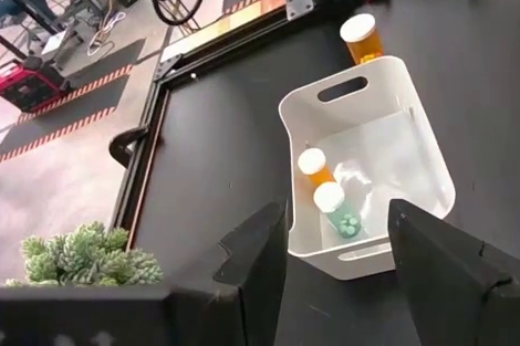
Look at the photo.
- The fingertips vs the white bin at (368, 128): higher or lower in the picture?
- lower
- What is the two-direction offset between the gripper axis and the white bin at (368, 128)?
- right: 6.1 cm, then down: 6.5 cm
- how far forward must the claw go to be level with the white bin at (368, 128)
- about 30.9 cm
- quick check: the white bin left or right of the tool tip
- right
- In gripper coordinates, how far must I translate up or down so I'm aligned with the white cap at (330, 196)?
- down: 9.0 cm
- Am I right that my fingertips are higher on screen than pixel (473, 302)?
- yes
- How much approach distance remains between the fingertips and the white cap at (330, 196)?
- about 18.5 cm
